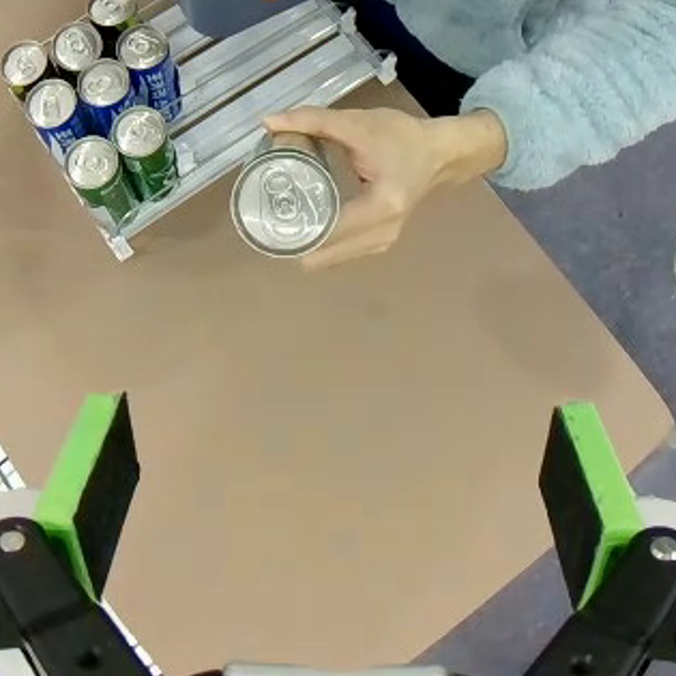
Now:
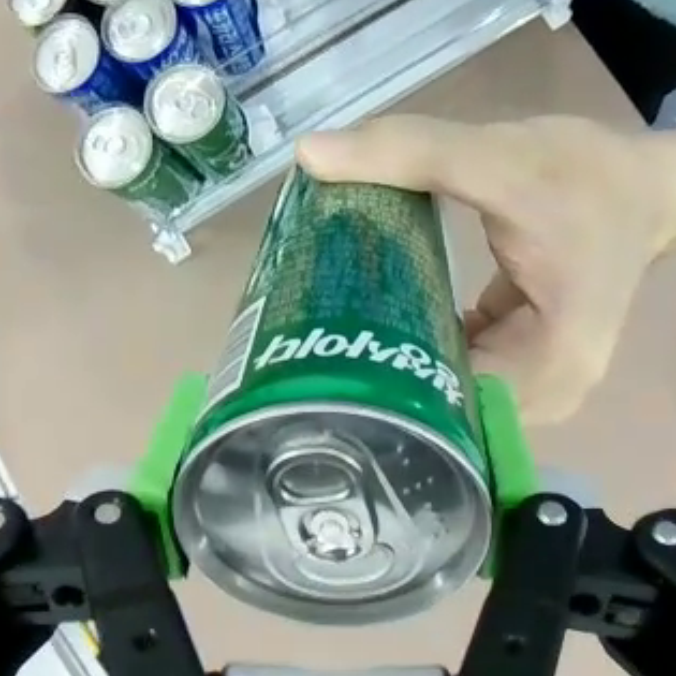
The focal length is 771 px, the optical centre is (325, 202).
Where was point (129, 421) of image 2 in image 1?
[92, 382]
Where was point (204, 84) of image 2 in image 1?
[151, 119]
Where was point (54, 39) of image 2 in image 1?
[41, 93]
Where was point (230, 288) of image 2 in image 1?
[163, 277]
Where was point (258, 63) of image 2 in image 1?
[178, 114]
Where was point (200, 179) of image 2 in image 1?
[140, 198]
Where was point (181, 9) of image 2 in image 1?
[132, 72]
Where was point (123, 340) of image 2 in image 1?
[84, 321]
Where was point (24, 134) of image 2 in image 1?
out of view
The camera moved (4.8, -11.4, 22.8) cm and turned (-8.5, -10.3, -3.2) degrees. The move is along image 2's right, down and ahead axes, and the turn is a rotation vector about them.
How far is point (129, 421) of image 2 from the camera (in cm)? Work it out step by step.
Match in image 1: (92, 382)
Lens distortion: too large to triangulate
Depth by eye ~ 58.2 cm
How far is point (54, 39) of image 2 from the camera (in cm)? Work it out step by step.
Match in image 1: (41, 93)
Lens distortion: too large to triangulate
Depth by eye ~ 49.4 cm
